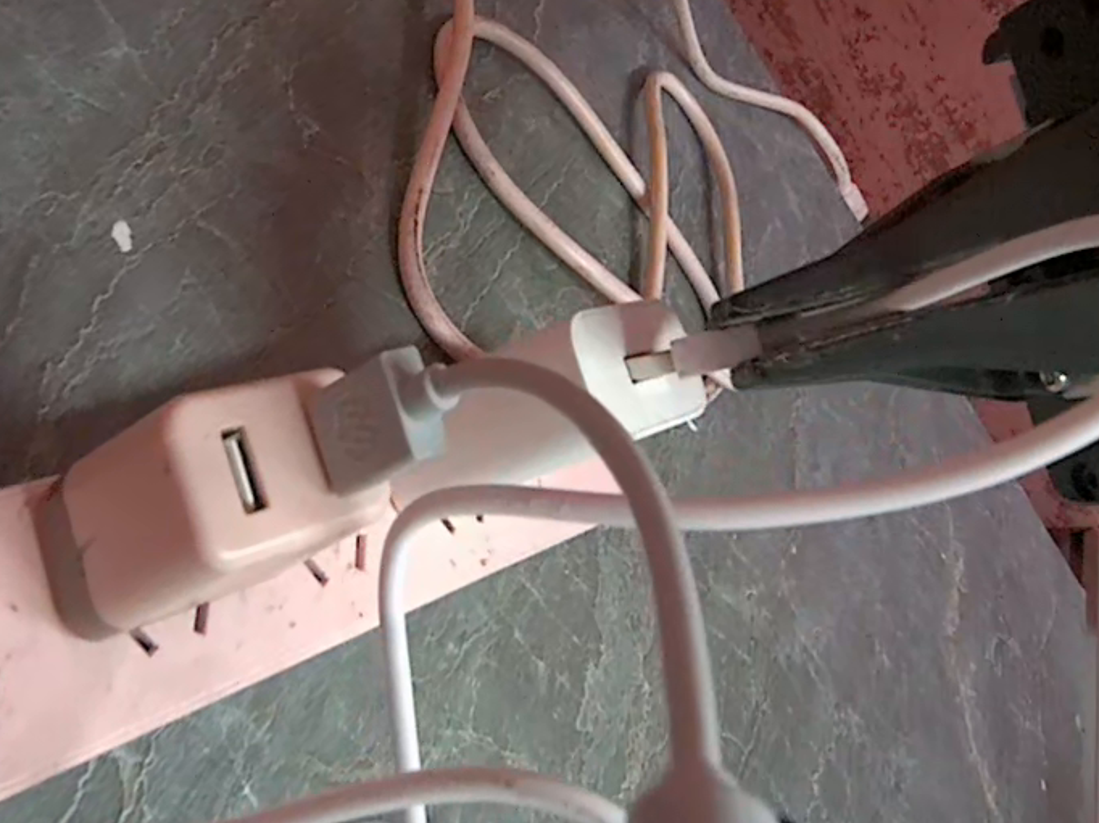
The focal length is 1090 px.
Does the white plug at (200, 503) fit in 45 mm of space side to side? Write 1 for yes and 0 for no.
1
Compute the real length of the white plug at (200, 503).
49 mm
How far away does the white plug at (200, 503) sit from the point where this was shot?
156 mm
